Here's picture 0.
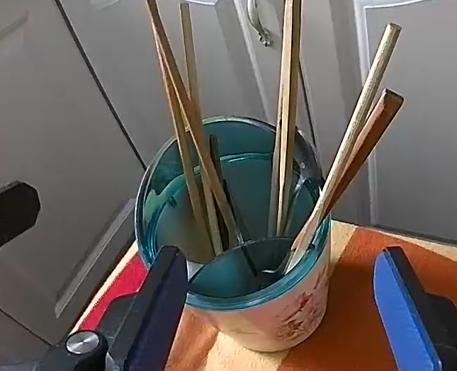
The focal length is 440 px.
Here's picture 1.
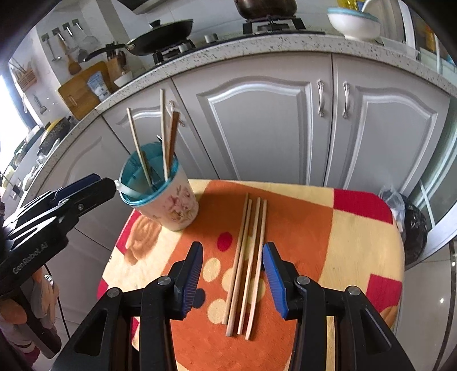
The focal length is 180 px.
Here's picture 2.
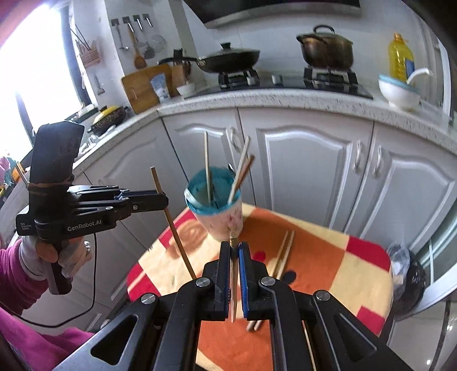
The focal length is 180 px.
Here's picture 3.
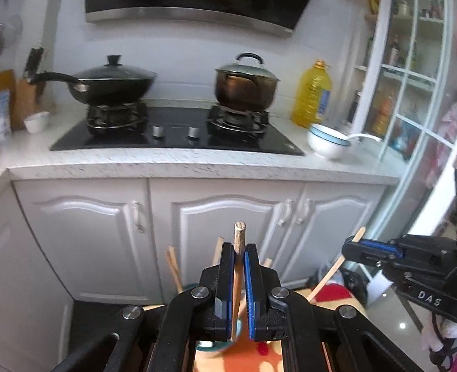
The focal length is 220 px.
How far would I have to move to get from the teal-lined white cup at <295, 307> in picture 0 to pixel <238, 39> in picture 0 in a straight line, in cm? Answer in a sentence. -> The real-world distance between the teal-lined white cup at <295, 307> in picture 0 and pixel <238, 39> in picture 0 is approximately 42.6 centimetres.
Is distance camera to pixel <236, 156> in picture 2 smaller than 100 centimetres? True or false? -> true
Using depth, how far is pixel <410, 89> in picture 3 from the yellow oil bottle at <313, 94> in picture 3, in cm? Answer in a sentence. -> Taking depth into account, pixel <410, 89> in picture 3 and the yellow oil bottle at <313, 94> in picture 3 are 46.8 centimetres apart.
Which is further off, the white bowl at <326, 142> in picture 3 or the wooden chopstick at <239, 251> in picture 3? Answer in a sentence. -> Comparing the wooden chopstick at <239, 251> in picture 3 and the white bowl at <326, 142> in picture 3, the more distant object is the white bowl.
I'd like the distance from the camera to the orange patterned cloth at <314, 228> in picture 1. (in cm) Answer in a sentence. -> The z-distance from the camera to the orange patterned cloth at <314, 228> in picture 1 is 26.1 centimetres.
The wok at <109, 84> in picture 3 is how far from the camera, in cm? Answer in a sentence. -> From where the picture was taken, the wok at <109, 84> in picture 3 is about 50.1 centimetres away.
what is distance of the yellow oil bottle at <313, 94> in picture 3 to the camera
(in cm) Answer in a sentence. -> Along the camera's viewing axis, the yellow oil bottle at <313, 94> in picture 3 is 89.8 centimetres out.
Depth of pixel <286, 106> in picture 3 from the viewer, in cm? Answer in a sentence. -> The distance from the camera to pixel <286, 106> in picture 3 is 105.9 centimetres.
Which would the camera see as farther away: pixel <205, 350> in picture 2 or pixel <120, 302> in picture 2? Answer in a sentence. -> For pixel <205, 350> in picture 2 versus pixel <120, 302> in picture 2, the deeper object is pixel <120, 302> in picture 2.
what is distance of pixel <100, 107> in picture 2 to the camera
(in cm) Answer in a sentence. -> Seen from the camera, pixel <100, 107> in picture 2 lies at a depth of 84.5 centimetres.
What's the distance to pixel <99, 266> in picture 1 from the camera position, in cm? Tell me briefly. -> The depth of pixel <99, 266> in picture 1 is 64.4 centimetres.
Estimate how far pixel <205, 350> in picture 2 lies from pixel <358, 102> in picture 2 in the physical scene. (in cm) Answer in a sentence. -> The real-world distance between pixel <358, 102> in picture 2 and pixel <205, 350> in picture 2 is approximately 64.2 centimetres.
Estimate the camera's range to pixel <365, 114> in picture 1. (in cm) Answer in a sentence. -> Relative to the camera, pixel <365, 114> in picture 1 sits at a depth of 32.9 centimetres.
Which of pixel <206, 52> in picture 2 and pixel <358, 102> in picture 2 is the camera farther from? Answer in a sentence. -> Depth comparison of pixel <206, 52> in picture 2 and pixel <358, 102> in picture 2: the farther is pixel <206, 52> in picture 2.
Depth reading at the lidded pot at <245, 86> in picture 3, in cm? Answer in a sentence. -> The depth of the lidded pot at <245, 86> in picture 3 is 63.4 centimetres.
